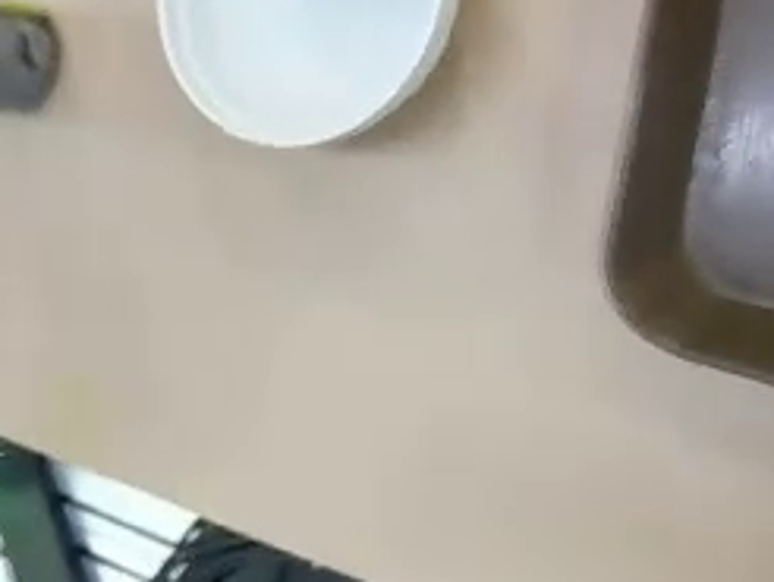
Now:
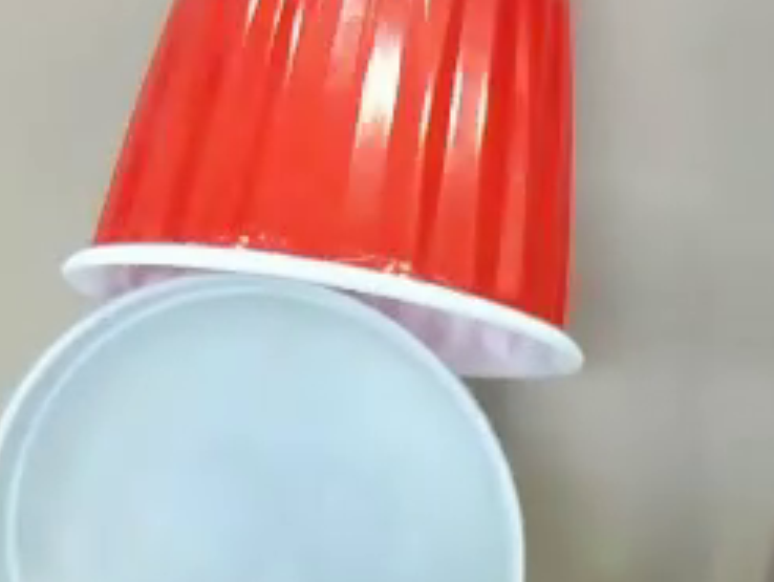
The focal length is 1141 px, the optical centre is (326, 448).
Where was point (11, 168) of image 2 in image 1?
out of view
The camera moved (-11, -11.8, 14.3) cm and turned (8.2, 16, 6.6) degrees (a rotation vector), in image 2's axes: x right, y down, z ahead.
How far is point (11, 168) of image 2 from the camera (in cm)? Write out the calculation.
Match in image 1: out of view, so can't triangulate
Depth ~ 27.2 cm
